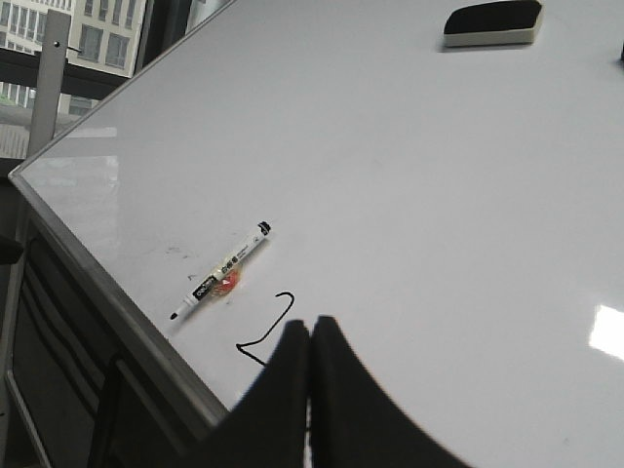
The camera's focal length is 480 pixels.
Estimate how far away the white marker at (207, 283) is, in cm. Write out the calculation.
Real size ≈ 13.7 cm
Opposite edges: (171, 319), (268, 225)
Apparent size = √((268 − 171)² + (319 − 225)²) = 135 px
Distance from the camera = focal length × real size ÷ apparent size = 480 × 13.7 ÷ 135 = 48.7 cm
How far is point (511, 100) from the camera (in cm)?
52.3
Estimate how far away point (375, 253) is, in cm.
46.3
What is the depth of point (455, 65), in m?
0.59
